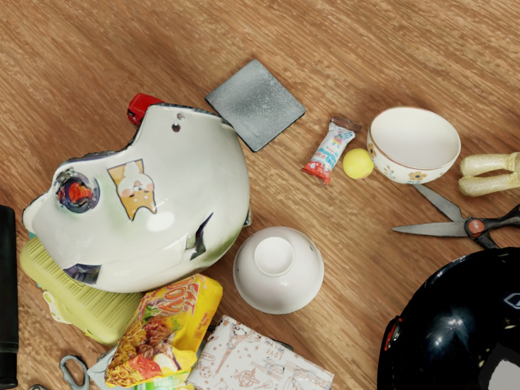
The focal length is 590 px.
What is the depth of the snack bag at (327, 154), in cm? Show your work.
Endpoints: (348, 119), (314, 175)
True size ≈ 8.9 cm
Size in the image = √((348 - 314)² + (175 - 119)²) = 66 px
Distance = focal length × true size / size in the image = 590 × 8.9 / 66 = 79.6 cm
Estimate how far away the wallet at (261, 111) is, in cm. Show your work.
Endpoints: (230, 76), (281, 132)
True size ≈ 10.8 cm
Size in the image = √((281 - 230)² + (132 - 76)²) = 76 px
Distance = focal length × true size / size in the image = 590 × 10.8 / 76 = 83.8 cm
